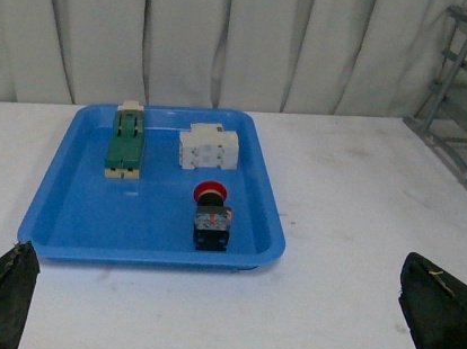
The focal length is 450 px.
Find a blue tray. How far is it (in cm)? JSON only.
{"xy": [82, 216], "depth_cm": 51.4}
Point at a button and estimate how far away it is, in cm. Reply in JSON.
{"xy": [211, 213], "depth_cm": 47.6}
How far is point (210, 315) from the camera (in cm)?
40.4
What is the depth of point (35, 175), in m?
0.586
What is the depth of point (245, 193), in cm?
56.4
